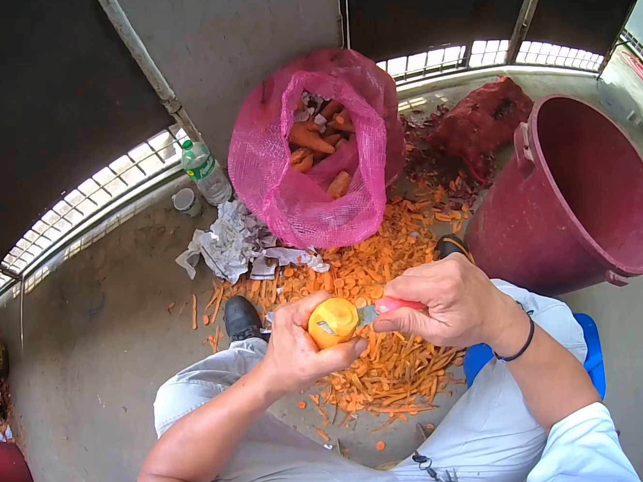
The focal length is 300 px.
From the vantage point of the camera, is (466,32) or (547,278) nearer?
(547,278)

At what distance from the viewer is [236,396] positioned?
0.922 feet

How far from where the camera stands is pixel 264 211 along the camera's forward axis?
0.579 m

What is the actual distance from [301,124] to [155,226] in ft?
2.418

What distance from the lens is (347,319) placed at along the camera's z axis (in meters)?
0.251

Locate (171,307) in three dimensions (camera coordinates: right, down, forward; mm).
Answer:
(-528, 228, 928)

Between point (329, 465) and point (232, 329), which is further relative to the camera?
point (232, 329)

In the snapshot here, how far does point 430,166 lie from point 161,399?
1047mm

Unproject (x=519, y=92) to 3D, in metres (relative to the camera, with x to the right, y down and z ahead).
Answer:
(0.854, -0.666, 0.972)

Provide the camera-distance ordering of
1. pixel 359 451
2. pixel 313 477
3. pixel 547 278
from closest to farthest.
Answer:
pixel 313 477 → pixel 547 278 → pixel 359 451

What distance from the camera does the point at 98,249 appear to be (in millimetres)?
1056

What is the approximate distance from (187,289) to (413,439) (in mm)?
874

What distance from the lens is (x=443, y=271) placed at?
252 millimetres

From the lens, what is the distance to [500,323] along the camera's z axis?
0.245 metres

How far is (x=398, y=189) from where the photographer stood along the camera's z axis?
0.995 meters

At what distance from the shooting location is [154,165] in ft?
3.699

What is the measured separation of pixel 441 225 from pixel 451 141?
0.315 meters

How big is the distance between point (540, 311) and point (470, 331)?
0.695 ft

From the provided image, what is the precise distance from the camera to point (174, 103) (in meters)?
0.826

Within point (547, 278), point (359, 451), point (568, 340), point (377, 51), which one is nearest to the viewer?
point (568, 340)

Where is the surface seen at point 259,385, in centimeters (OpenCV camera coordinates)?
(-6.6, 14.8, 27.7)

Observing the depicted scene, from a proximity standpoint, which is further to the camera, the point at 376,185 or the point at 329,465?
the point at 376,185

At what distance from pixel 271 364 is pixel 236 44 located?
0.765 meters
